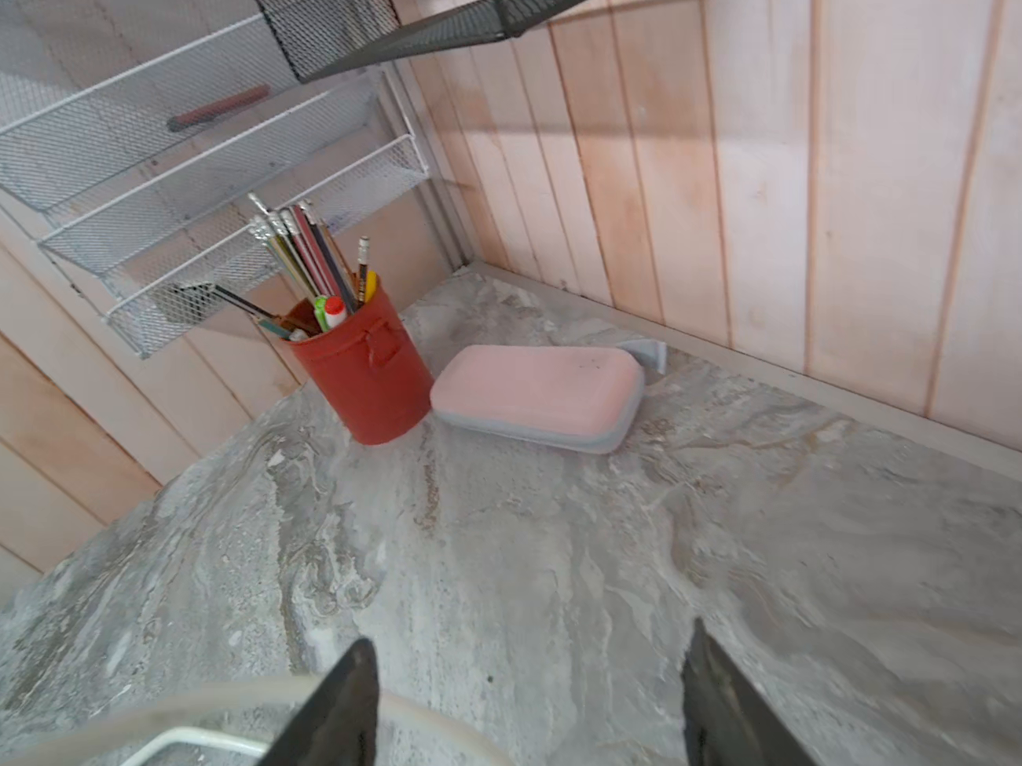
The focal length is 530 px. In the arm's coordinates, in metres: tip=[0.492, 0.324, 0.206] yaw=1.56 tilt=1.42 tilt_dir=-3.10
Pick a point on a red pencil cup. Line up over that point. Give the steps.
Red pencil cup: at (364, 362)
Going straight down, the gripper lands: below the image
Gap right in the image ≈ -0.186 m
Gap up in the image ≈ 0.307 m
Image right, in the arm's axes = (cos(yaw), sin(yaw)) = (cos(1.56), sin(1.56)) = (0.011, 1.000)
Image up, in the arm's axes = (-sin(yaw), cos(yaw)) = (-1.000, 0.011)
Move = gap right · image right + gap up · image up = -0.186 · (0.011, 1.000) + 0.307 · (-1.000, 0.011) = (-0.309, -0.183) m
Goal = tip + move = (0.492, 0.324) + (-0.309, -0.183) = (0.183, 0.141) m
Distance to move = √((-0.309)² + (-0.183)²) = 0.359 m
Already lined up (within 0.02 m)? 0.359 ≥ 0.02, so no
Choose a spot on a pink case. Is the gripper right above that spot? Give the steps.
Pink case: at (558, 395)
Going straight down, the gripper lands: below the image
Gap right in the image ≈ -0.034 m
Gap up in the image ≈ 0.253 m
Image right, in the arm's axes = (cos(yaw), sin(yaw)) = (cos(1.56), sin(1.56)) = (0.011, 1.000)
Image up, in the arm's axes = (-sin(yaw), cos(yaw)) = (-1.000, 0.011)
Move = gap right · image right + gap up · image up = -0.034 · (0.011, 1.000) + 0.253 · (-1.000, 0.011) = (-0.253, -0.031) m
Goal = tip + move = (0.492, 0.324) + (-0.253, -0.031) = (0.239, 0.293) m
Distance to move = √((-0.253)² + (-0.031)²) = 0.255 m
Lined up (within 0.02 m)? 0.255 ≥ 0.02, so no
